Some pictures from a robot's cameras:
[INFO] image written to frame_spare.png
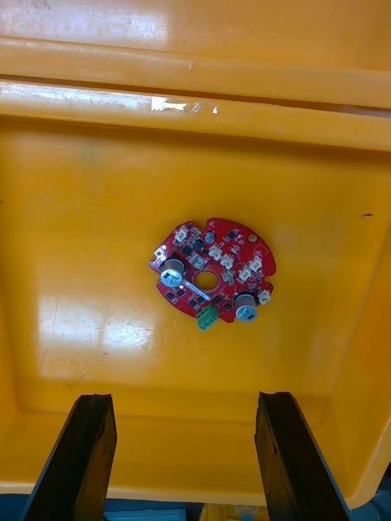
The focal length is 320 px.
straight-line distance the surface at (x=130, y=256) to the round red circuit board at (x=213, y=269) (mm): 64
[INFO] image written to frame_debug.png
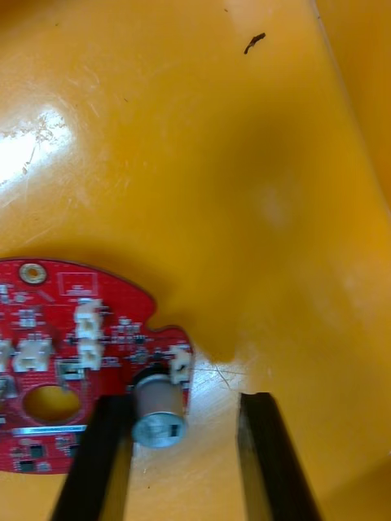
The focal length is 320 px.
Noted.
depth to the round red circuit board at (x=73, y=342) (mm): 95
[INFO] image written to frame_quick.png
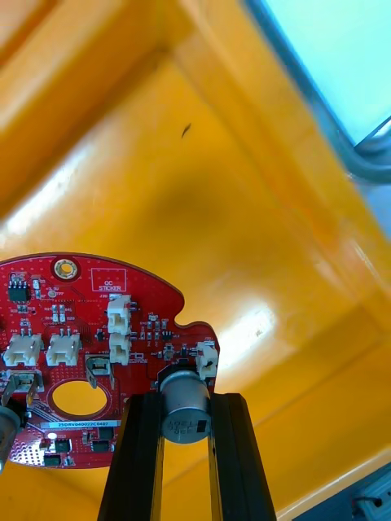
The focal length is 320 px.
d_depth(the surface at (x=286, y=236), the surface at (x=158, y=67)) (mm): 42
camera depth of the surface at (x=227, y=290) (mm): 227
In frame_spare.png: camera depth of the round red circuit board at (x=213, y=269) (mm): 242
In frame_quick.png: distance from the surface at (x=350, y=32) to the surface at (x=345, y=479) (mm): 281
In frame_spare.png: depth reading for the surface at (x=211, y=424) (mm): 314
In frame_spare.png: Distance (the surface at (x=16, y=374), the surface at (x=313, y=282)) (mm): 277
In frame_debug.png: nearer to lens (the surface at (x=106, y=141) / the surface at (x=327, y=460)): surface at (x=106, y=141)
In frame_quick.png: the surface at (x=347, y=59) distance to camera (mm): 180
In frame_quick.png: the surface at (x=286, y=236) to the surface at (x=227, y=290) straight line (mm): 55
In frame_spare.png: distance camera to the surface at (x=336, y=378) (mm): 297
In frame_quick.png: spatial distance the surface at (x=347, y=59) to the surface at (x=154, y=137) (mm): 118
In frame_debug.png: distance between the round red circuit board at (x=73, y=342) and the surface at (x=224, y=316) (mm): 51
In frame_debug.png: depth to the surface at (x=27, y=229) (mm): 96
